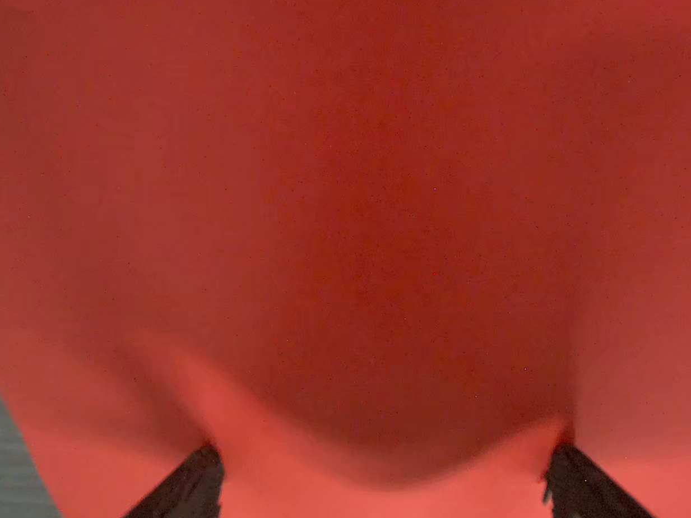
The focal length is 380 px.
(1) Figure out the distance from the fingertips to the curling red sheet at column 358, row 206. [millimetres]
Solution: Something like 66 mm.
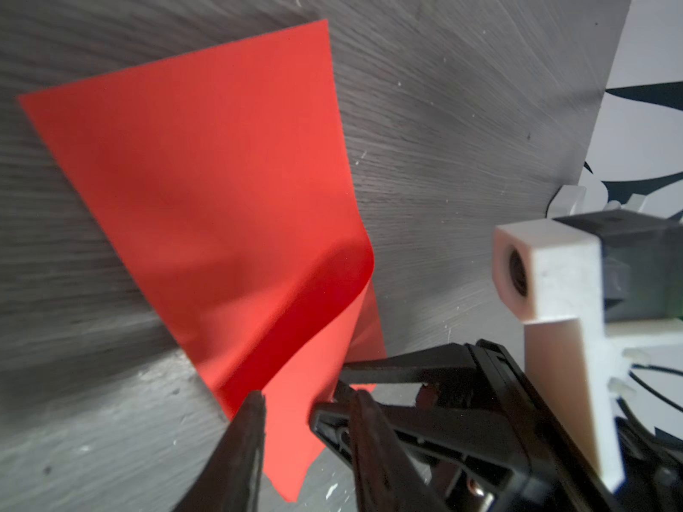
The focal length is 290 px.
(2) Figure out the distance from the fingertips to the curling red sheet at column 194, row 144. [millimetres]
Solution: Something like 87 mm.
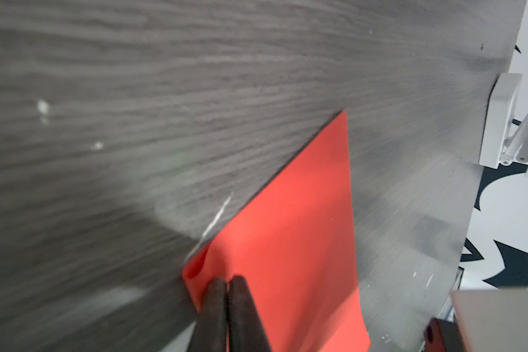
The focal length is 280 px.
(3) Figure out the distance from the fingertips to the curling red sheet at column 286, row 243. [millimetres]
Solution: Something like 38 mm.
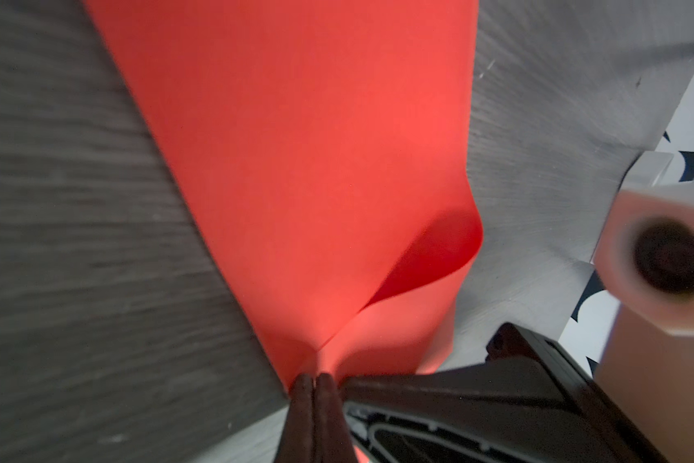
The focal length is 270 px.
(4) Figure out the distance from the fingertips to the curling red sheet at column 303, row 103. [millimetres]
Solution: Something like 85 mm.
